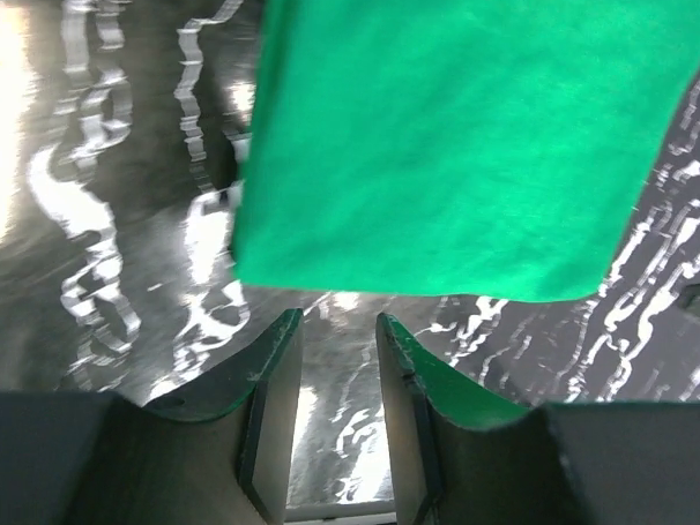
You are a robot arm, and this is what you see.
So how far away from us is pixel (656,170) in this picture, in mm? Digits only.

274

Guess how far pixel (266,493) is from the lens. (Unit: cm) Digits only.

7.8

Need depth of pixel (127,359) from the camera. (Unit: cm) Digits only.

20.1

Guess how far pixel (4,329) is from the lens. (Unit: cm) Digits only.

17.6

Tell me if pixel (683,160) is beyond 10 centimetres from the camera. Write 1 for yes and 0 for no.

1

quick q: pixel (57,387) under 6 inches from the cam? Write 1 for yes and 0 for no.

0

